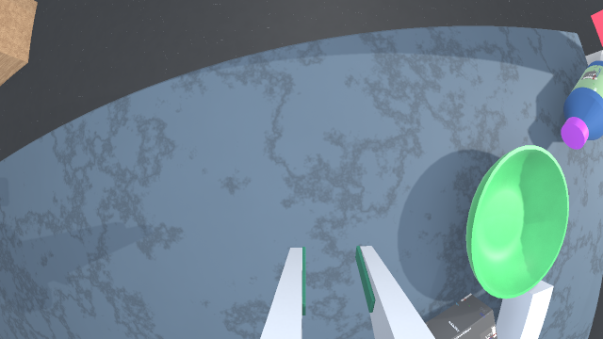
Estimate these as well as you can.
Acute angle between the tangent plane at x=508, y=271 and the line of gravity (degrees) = 45 deg
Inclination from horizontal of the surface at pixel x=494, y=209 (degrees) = 0 deg
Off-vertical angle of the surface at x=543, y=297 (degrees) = 89 deg
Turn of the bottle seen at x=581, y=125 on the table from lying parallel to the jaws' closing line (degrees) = 35 deg
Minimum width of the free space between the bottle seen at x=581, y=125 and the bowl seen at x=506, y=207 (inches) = 2 inches
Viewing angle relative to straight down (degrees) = 1 deg
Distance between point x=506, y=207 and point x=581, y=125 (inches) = 5 inches
